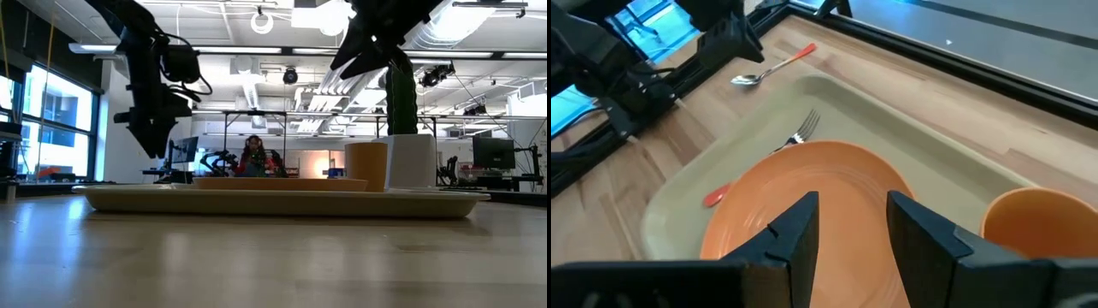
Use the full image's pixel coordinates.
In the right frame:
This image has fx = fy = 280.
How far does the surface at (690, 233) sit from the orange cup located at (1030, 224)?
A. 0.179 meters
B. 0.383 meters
B.
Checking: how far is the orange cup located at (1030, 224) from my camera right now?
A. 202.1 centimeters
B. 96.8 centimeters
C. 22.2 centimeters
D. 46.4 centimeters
C.
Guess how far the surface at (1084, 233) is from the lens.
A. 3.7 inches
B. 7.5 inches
B.
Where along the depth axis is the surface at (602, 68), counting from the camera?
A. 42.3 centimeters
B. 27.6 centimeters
A.
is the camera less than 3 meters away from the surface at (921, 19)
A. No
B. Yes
B.
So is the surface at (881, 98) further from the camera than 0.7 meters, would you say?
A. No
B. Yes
A.
